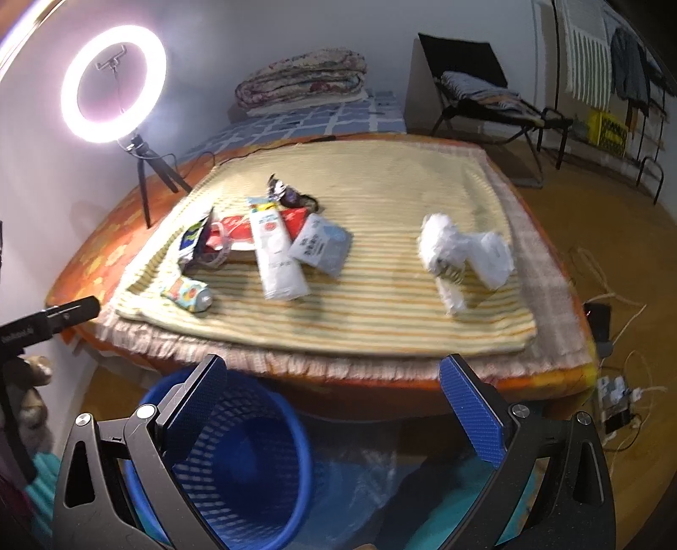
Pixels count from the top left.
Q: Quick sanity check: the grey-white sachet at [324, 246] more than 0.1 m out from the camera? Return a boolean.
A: true
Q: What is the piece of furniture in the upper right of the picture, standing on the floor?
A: A black folding chair
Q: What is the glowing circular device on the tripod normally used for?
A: Lighting for photos or videos
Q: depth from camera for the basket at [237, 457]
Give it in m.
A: about 0.395 m
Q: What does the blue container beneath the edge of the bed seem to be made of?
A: Plastic
